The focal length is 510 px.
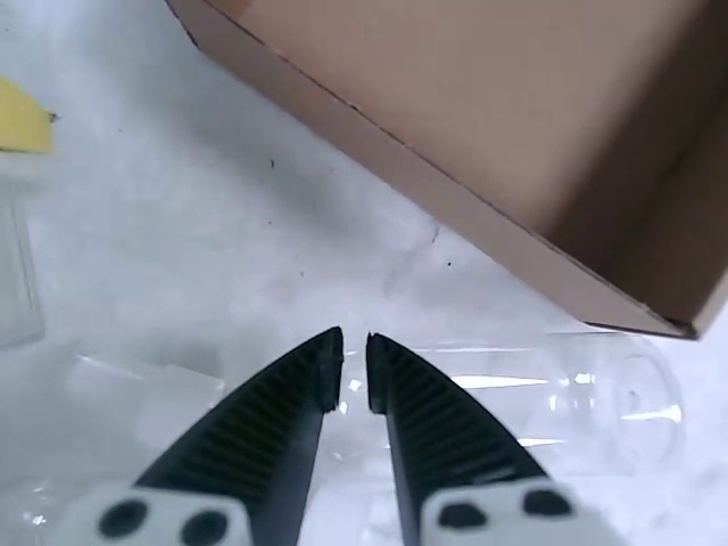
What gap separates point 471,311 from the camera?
6.89 inches

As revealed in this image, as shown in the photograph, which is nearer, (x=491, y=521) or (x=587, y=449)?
(x=491, y=521)

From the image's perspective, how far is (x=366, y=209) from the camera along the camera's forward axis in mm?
171

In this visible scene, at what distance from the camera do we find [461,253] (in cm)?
17.7

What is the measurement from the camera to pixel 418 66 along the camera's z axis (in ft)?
0.560

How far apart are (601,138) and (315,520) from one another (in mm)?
162

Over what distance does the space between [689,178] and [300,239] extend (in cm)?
12.9

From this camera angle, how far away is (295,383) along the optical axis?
112 millimetres

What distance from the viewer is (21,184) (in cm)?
15.9

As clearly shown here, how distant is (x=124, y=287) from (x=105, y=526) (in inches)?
3.98

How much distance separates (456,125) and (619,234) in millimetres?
68

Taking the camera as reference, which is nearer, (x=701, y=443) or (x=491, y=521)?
(x=491, y=521)

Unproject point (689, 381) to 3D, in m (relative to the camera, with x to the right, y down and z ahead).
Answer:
(0.110, 0.038, 0.180)

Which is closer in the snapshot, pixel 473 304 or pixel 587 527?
pixel 587 527

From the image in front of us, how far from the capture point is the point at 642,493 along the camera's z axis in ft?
0.571

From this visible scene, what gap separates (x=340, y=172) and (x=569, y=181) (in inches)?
3.09

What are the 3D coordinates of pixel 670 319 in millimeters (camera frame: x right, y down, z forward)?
(74, 11, 129)

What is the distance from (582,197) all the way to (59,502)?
19.6 centimetres

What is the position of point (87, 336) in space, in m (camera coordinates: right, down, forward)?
(-0.091, 0.020, 0.163)

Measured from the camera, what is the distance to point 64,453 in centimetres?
16.3

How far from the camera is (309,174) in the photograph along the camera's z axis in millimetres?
169
